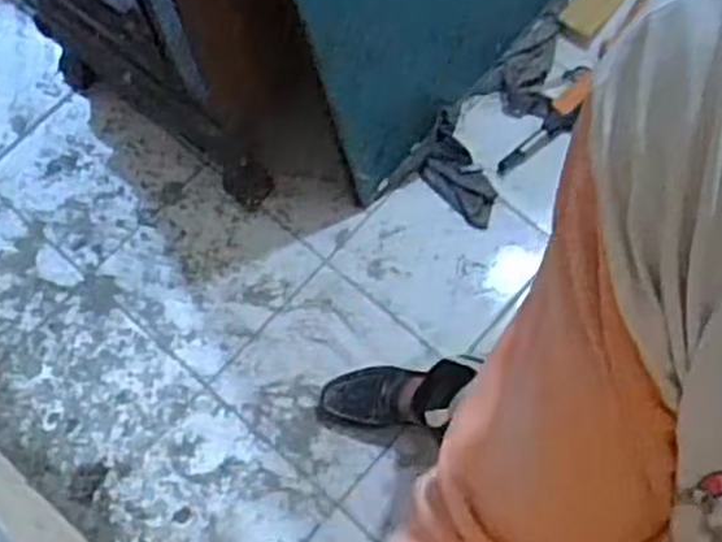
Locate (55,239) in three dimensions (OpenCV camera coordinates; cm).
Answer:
(-57.0, -5.8, 170.0)

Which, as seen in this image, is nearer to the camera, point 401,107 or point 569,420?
point 569,420

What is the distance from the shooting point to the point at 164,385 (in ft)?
5.16

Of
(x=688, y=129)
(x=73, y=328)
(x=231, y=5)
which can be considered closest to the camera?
(x=688, y=129)

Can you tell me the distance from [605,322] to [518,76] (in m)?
1.50

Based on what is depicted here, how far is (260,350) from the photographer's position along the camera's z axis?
62.50 inches

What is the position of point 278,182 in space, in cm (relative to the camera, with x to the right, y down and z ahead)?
(-15.3, -16.4, 168.3)

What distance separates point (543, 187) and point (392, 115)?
0.31m

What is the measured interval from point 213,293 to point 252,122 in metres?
0.32

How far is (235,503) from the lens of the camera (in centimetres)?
149.4

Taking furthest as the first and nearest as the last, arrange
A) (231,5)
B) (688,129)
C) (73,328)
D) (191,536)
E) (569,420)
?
1. (73,328)
2. (191,536)
3. (231,5)
4. (569,420)
5. (688,129)

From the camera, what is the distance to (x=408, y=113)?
1.65 m

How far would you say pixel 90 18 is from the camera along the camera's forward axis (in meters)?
1.44

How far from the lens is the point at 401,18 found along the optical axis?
1600 millimetres

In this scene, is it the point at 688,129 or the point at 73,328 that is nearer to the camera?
the point at 688,129

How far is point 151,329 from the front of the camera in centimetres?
162.4

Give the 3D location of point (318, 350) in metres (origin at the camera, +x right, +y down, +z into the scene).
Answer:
(-0.074, 0.139, 1.585)

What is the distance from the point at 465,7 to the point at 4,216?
3.129 feet

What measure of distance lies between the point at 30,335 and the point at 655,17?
5.014 ft

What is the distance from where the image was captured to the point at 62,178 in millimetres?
1730

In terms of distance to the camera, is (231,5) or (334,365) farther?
(334,365)

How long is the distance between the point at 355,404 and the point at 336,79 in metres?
0.56

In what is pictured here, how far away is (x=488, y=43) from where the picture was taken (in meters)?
1.85
